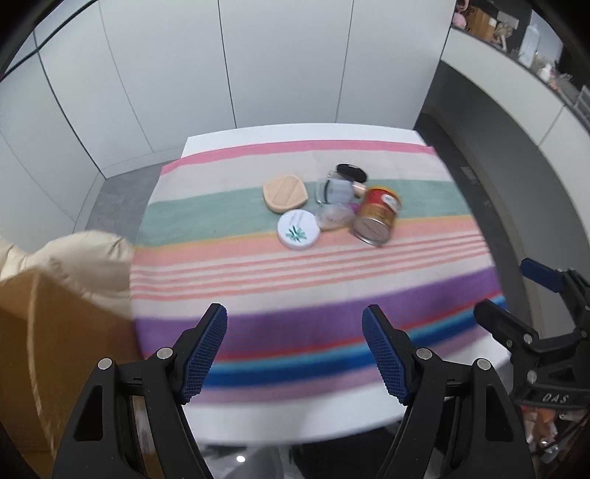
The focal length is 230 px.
How far is the spot at pixel (x=350, y=136) from where the picture was taken, in millimeters? Format: JSON
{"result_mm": 422}
How far is it from the spot at pixel (x=145, y=364) over to the spot at pixel (x=350, y=136), in millimeters? Format: JSON
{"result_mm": 485}
So how far away from us is the spot at pixel (x=145, y=364) in this picture, in millimeters? Format: JSON
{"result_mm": 63}
Length of the straight line joining the spot at pixel (x=417, y=190) and the spot at pixel (x=310, y=310), in millimeters? Format: JSON
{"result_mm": 290}
